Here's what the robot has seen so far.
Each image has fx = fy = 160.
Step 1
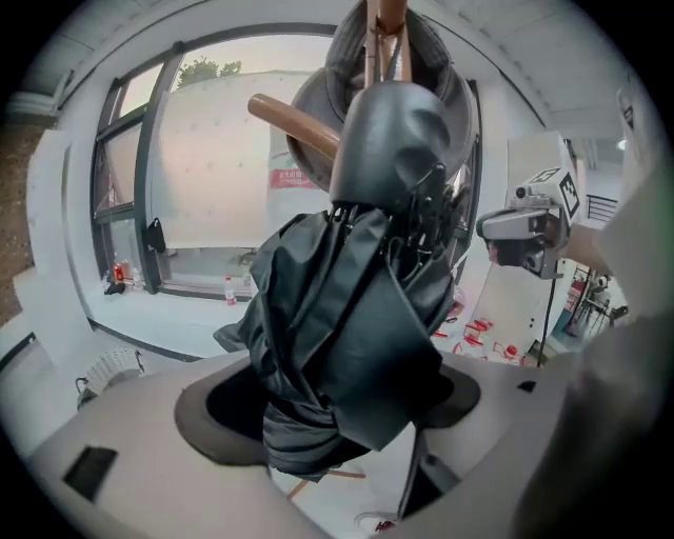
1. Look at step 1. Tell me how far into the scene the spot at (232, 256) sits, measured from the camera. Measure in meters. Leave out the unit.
1.031
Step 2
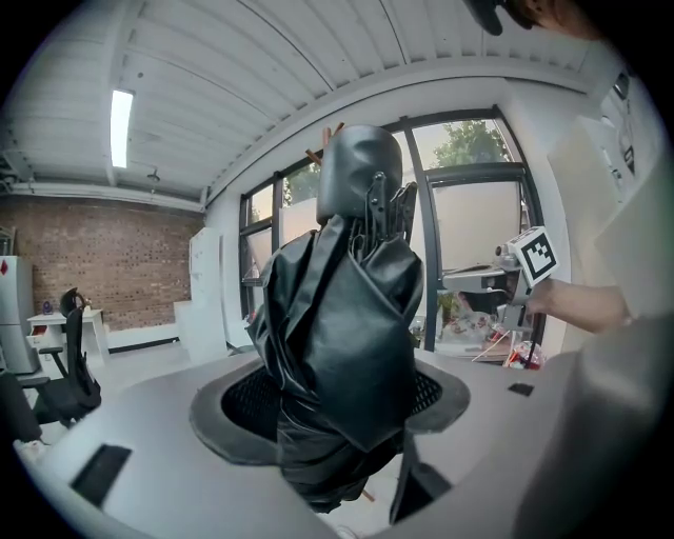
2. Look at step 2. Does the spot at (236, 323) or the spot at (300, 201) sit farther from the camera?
spot at (236, 323)
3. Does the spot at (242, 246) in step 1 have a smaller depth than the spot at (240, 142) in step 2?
yes
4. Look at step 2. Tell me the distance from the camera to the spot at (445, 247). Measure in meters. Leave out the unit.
1.141
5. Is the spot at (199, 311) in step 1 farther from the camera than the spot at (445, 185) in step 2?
no
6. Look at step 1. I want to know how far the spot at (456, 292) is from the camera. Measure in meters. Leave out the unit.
1.021
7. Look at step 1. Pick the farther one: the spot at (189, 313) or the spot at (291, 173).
spot at (189, 313)
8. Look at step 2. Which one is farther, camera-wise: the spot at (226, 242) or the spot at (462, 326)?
spot at (226, 242)
